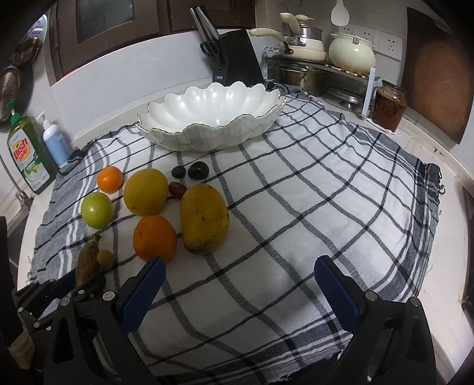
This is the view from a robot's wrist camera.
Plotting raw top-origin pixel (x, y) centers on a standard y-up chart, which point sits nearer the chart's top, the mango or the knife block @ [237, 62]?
the mango
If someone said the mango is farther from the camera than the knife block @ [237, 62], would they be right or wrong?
wrong
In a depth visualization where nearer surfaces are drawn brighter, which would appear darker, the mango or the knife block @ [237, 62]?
the knife block
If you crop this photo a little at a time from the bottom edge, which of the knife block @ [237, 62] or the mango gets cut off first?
the mango
